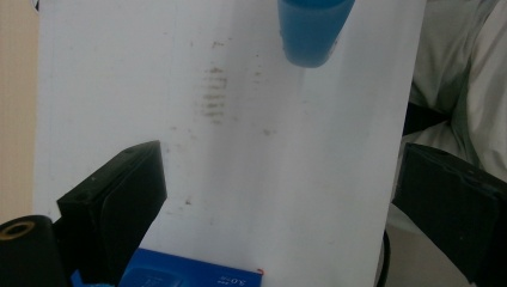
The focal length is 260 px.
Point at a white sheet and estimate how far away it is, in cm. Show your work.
Pixel: (239, 148)
Opposite edges: (38, 132), (399, 145)
Apparent size = √((399 - 38)² + (145 - 132)²) = 361 px
Real size ≈ 49.7 cm
Depth = focal length · real size / apparent size = 260 · 49.7 / 361 = 35.8 cm
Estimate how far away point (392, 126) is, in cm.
31.1
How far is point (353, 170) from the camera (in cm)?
32.2
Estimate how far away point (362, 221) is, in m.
0.325
